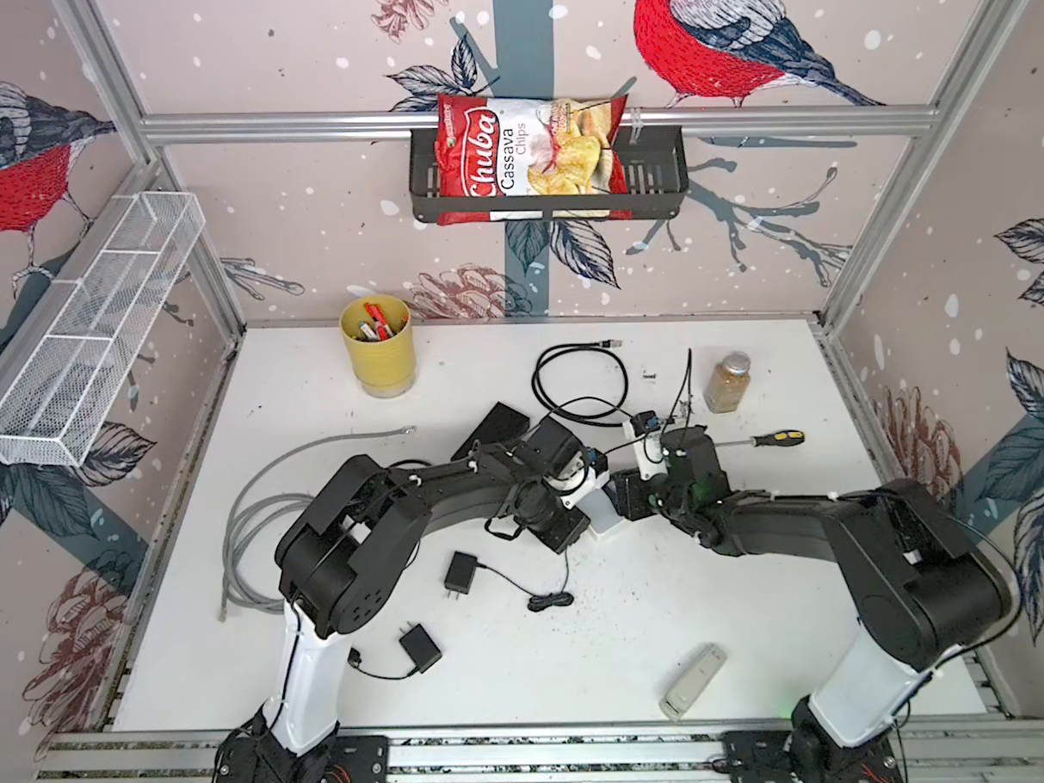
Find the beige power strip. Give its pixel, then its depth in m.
(694, 681), 0.780 m
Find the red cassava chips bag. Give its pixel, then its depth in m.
(486, 147), 0.891 m
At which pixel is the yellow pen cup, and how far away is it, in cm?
(380, 331), 106.4 cm
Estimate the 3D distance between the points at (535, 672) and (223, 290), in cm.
89.4
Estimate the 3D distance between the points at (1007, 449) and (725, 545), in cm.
45.4
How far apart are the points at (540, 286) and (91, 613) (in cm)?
88.6
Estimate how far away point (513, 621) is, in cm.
86.6
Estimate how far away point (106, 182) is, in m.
0.916
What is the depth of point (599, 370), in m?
1.160
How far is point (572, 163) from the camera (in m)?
0.890
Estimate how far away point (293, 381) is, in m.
1.155
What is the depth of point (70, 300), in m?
0.764
